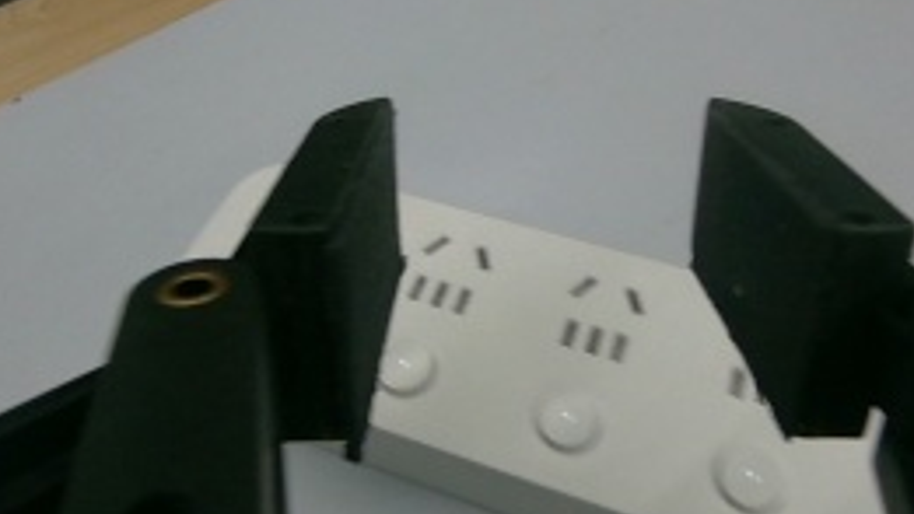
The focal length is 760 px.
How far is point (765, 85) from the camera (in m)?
0.289
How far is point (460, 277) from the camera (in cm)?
20.5
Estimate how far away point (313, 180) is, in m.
0.090
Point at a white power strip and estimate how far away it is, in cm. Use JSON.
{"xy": [572, 410], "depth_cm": 18.0}
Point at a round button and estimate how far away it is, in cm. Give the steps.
Location: (747, 473)
Edges: (716, 480), (782, 480)
Size in pixels = 782 - 716 = 66 px
Actual size ~ 1.5 cm
Distance = focal length * actual size / size in pixels = 760 * 1.5 / 66 = 17.3 cm
